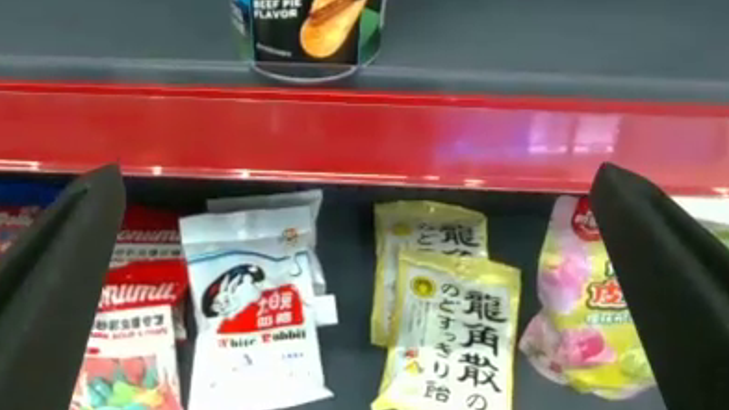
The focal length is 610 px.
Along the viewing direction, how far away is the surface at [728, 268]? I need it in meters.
Estimated at 0.098 m.
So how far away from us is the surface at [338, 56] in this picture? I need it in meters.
Roughly 0.248 m.
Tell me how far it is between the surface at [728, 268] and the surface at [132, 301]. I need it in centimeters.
It comes to 58.8 cm.
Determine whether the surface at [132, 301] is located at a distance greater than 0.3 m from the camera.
yes
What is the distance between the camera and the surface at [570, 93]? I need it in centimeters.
26.7 cm from the camera.
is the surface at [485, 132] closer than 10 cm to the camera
no
